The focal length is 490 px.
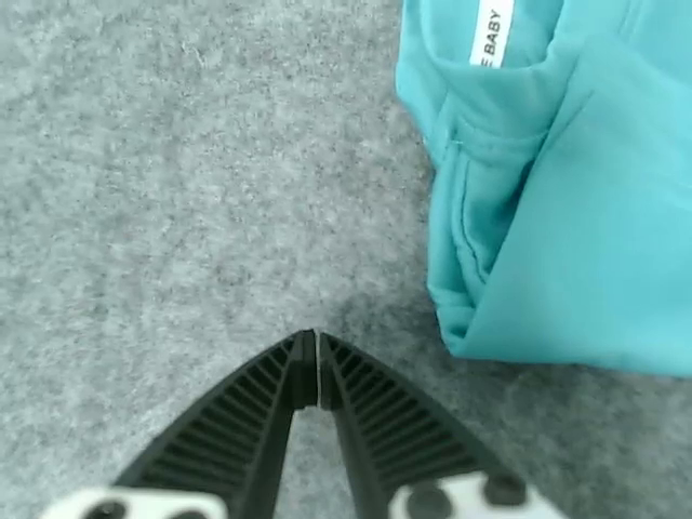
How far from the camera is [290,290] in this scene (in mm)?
153

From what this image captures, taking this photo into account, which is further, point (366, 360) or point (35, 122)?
point (35, 122)

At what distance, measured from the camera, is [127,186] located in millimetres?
156

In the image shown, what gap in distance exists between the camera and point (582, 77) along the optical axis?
13.8 cm

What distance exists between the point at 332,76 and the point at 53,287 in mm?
109

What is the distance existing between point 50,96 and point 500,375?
6.49 inches

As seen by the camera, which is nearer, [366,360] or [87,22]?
[366,360]

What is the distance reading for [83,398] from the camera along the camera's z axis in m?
0.150

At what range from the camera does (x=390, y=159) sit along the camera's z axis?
6.12 inches

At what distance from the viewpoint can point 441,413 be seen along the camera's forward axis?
3.77 inches

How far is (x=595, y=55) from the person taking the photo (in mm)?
138

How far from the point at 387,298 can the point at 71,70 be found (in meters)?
0.125

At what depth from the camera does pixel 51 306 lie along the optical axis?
0.152 meters

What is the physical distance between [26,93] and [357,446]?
152 millimetres

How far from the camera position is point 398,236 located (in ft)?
0.503

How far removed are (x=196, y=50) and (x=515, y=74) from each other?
99 millimetres

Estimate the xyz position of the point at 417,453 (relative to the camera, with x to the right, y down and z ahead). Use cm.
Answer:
(1.4, 3.5, 8.6)

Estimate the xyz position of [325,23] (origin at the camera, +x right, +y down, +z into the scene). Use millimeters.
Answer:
(-4, -75, 160)

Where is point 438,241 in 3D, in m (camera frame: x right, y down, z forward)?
(0.029, -0.004, 0.143)

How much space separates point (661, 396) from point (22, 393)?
0.621ft
